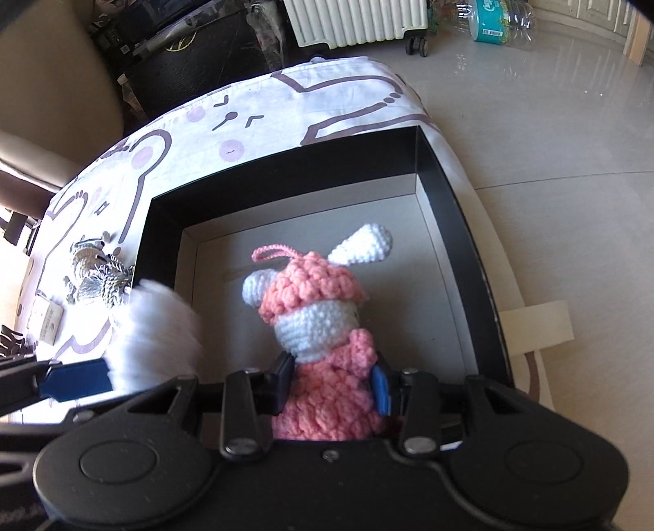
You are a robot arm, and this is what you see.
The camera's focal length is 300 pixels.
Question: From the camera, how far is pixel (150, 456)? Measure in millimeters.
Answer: 46 millimeters.

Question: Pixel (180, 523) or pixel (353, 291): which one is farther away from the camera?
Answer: Pixel (353, 291).

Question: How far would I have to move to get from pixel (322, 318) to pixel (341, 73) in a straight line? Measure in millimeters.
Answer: 352 millimeters.

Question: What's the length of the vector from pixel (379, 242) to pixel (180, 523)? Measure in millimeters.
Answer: 124 millimeters.

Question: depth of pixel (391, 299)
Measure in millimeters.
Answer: 198 millimeters.

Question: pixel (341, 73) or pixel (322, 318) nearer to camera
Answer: Pixel (322, 318).

